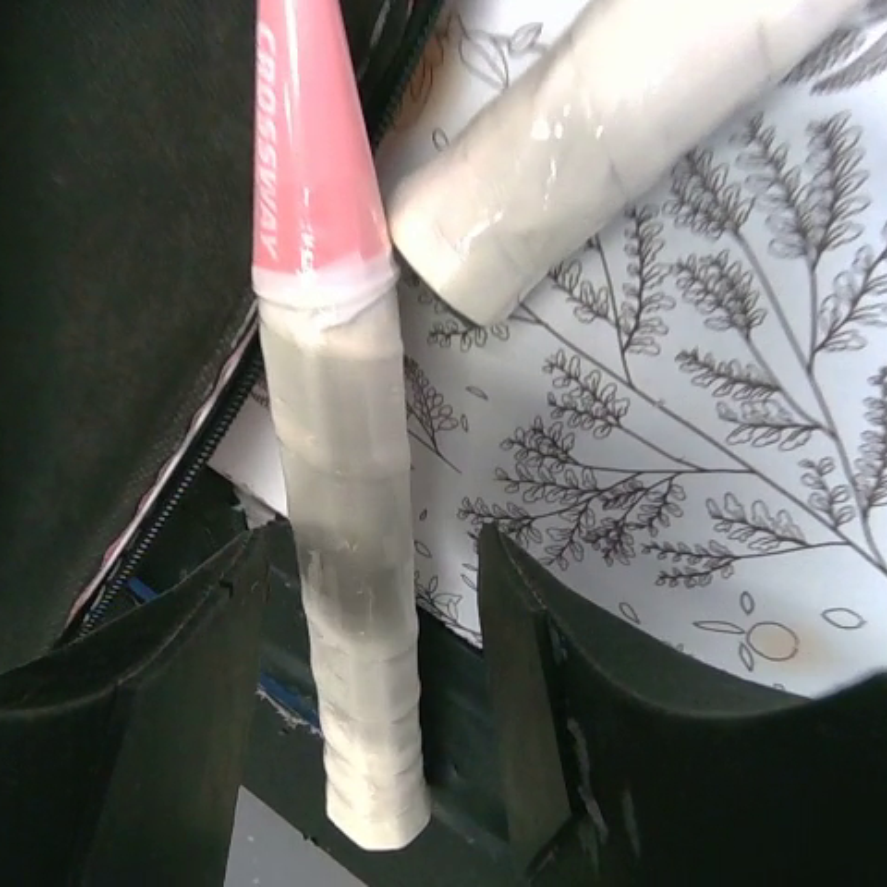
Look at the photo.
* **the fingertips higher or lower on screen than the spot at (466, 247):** Lower.
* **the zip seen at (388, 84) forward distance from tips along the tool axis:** 4.5 cm.
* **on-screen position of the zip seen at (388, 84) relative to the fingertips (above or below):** Above.
